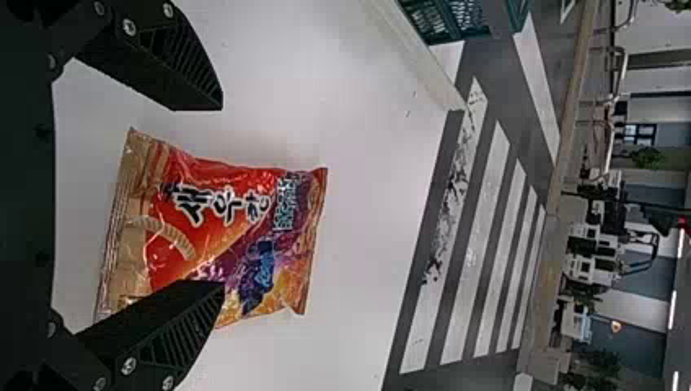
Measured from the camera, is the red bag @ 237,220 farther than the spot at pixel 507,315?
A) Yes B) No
B
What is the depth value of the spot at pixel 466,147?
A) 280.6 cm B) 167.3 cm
A
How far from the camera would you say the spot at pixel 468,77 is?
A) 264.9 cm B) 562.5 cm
A
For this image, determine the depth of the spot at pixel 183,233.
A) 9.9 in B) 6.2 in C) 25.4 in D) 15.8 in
A
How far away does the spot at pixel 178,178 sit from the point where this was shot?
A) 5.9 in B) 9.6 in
B
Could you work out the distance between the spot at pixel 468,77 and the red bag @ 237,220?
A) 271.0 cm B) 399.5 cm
A
